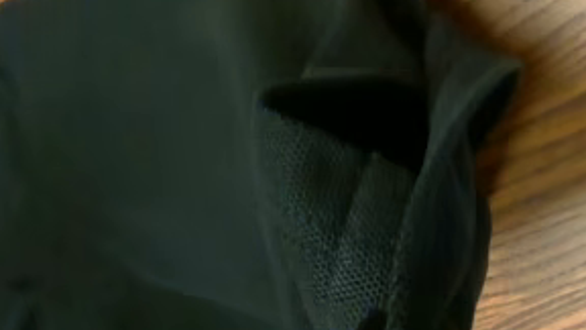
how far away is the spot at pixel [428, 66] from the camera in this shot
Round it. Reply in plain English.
The spot at pixel [428, 66] sits 25 centimetres from the camera.

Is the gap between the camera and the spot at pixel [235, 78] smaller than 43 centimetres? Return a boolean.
true

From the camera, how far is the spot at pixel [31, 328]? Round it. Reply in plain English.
The spot at pixel [31, 328] appears at a camera distance of 51 centimetres.

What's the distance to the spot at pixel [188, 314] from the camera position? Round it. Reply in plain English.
The distance between the lens and the spot at pixel [188, 314] is 41 centimetres.

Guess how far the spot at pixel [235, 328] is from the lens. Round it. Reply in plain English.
From the lens, the spot at pixel [235, 328] is about 39 centimetres away.

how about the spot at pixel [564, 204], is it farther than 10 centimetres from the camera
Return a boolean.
true

